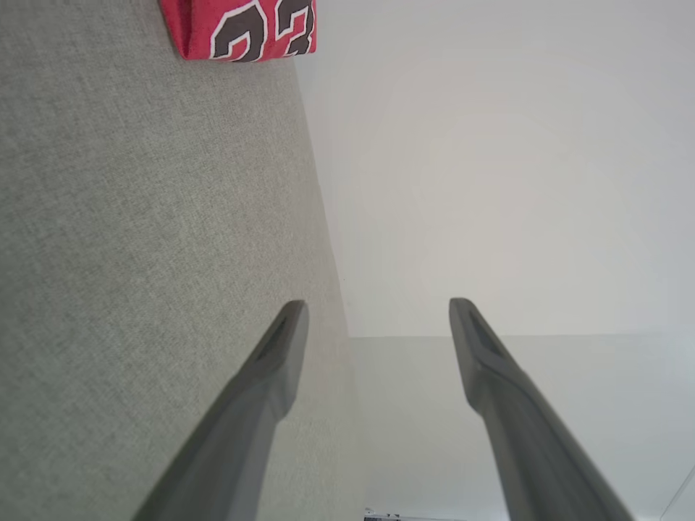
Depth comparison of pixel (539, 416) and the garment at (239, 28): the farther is the garment at (239, 28).
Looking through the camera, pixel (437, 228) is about 685mm away.
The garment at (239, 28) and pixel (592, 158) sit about 607mm from each other.
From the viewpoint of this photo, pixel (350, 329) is 865mm away.
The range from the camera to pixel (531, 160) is 587mm.
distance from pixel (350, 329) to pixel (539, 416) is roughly 815mm
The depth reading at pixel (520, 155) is 588mm.
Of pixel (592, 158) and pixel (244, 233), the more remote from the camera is pixel (592, 158).
